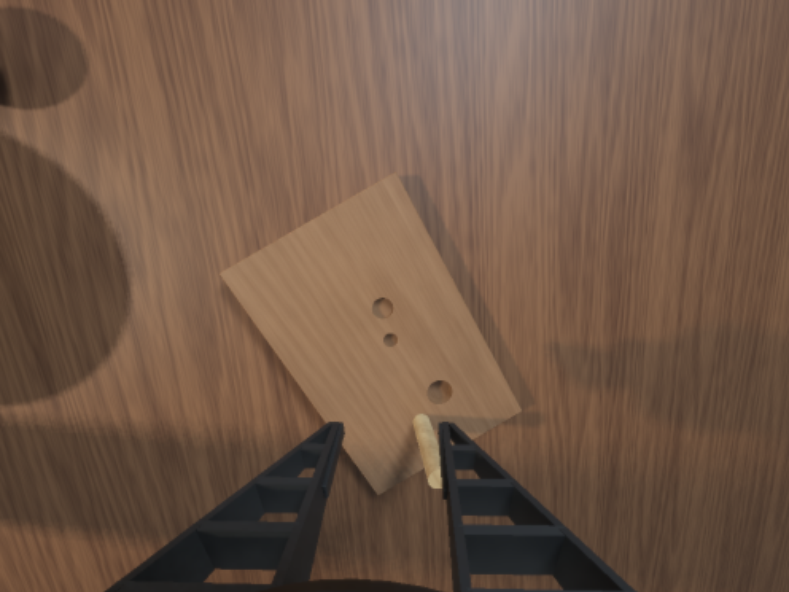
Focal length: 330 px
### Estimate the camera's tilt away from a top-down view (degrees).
11

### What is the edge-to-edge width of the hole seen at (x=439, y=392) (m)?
0.02

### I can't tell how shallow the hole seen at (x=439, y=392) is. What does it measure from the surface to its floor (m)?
0.01

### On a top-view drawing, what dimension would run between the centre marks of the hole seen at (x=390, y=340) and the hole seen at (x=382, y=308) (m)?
0.02

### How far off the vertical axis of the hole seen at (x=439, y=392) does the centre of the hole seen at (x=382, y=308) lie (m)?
0.07

